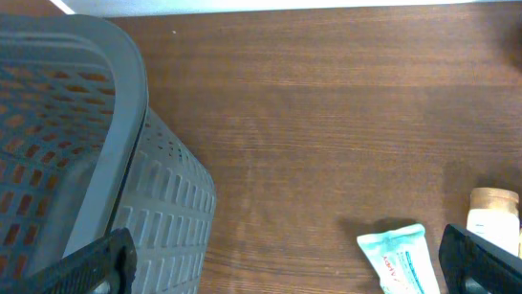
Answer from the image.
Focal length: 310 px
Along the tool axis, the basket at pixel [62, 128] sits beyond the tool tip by 29.2 cm.
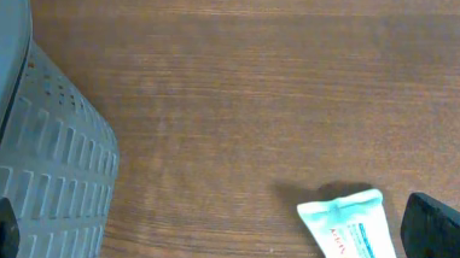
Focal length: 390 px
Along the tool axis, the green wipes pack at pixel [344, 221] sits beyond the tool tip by 19.7 cm.
